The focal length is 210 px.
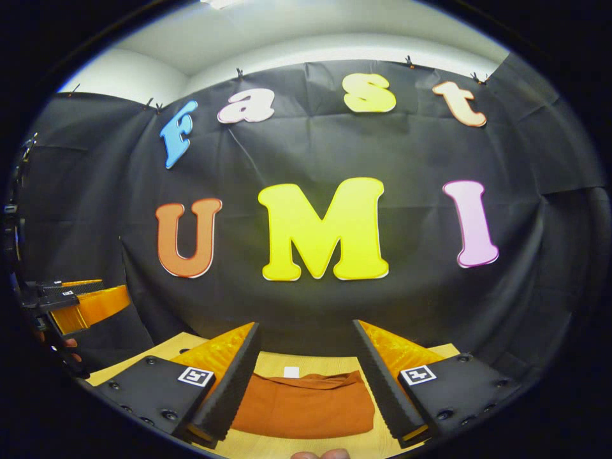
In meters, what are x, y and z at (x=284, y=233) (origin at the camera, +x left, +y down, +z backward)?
(0.061, 0.013, -0.566)

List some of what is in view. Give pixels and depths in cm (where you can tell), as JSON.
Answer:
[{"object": "garment", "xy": [305, 405]}, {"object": "table", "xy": [318, 364], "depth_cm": 53.3}]

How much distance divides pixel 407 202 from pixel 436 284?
28.3cm

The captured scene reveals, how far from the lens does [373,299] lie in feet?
1.667

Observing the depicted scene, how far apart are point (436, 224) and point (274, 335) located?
614mm

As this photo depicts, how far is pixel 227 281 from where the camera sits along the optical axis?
0.577 m

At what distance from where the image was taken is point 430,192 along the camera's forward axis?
0.521m

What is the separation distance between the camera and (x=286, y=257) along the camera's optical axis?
0.559 meters

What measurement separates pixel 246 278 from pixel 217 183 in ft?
1.162

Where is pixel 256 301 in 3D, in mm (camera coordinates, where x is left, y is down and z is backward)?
(147, 242, -560)

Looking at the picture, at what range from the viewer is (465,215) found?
0.488 m

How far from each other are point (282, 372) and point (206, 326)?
12.47 inches

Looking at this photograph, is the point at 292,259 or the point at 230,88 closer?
the point at 292,259

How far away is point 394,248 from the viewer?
51.5 centimetres

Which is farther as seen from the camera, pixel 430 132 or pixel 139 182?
pixel 139 182

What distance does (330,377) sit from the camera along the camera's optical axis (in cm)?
47.2

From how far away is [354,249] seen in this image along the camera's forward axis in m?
0.530

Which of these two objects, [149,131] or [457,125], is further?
[149,131]
